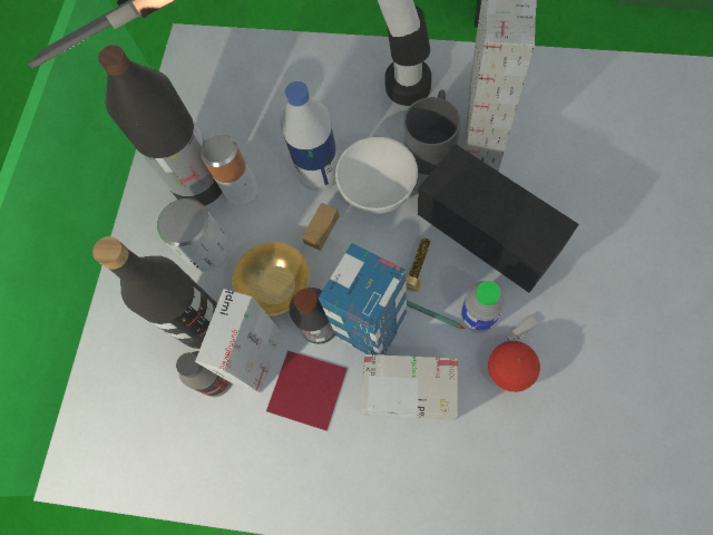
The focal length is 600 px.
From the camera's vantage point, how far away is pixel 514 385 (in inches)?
31.12

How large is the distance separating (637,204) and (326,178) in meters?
0.481

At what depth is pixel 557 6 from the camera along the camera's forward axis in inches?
75.46

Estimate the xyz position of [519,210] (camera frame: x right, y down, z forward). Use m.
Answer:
(0.226, -0.079, 0.829)

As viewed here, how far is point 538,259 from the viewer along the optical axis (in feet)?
2.632

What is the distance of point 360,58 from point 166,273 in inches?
21.77

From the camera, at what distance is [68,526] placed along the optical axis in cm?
149.9

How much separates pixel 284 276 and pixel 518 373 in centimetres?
37.0

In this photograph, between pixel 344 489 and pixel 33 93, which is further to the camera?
pixel 33 93

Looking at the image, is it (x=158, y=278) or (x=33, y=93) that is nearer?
(x=158, y=278)

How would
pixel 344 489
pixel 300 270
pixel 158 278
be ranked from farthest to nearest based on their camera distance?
1. pixel 300 270
2. pixel 344 489
3. pixel 158 278

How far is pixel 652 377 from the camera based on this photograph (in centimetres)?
82.8

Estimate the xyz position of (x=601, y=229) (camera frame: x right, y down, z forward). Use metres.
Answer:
(0.372, -0.058, 0.908)

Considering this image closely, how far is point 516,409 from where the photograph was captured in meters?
0.828

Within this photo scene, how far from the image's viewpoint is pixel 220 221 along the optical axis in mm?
964

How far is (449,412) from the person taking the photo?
76.7 centimetres

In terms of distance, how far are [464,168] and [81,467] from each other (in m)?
0.682

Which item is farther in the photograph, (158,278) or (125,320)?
(125,320)

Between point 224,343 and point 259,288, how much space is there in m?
0.218

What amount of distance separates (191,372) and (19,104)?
5.292 feet

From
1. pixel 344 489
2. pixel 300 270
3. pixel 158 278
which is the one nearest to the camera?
pixel 158 278

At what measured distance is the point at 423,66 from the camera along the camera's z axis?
992 millimetres

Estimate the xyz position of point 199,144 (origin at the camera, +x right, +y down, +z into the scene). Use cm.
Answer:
(-22.4, -17.6, 86.8)
